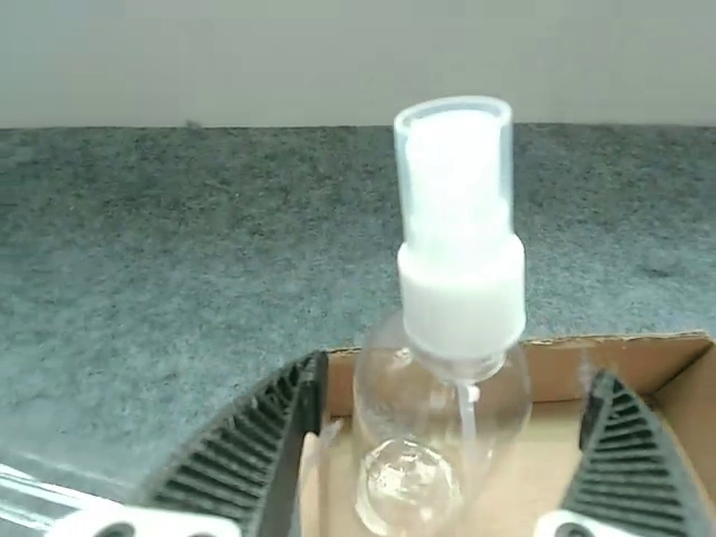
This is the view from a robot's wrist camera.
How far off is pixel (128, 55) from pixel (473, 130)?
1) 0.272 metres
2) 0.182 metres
1)
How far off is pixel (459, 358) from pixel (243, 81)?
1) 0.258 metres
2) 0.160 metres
1)
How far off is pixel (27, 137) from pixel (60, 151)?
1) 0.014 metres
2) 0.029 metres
2)
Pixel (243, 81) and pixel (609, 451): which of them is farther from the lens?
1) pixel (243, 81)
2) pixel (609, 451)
1)
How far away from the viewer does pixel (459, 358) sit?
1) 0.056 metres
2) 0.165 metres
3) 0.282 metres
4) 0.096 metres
4)
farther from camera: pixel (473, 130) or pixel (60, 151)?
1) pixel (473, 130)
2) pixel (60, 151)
2)
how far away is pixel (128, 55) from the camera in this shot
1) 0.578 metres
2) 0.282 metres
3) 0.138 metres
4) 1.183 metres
2)
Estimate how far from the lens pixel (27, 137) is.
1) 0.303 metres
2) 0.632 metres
1)
